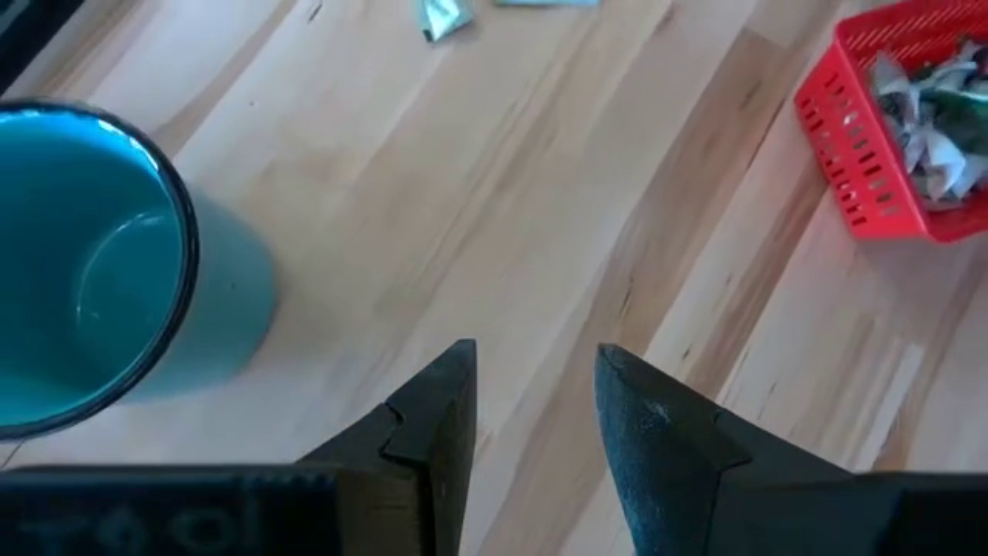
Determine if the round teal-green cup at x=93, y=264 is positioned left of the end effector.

yes

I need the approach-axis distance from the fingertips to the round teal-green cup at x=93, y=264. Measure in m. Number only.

0.130

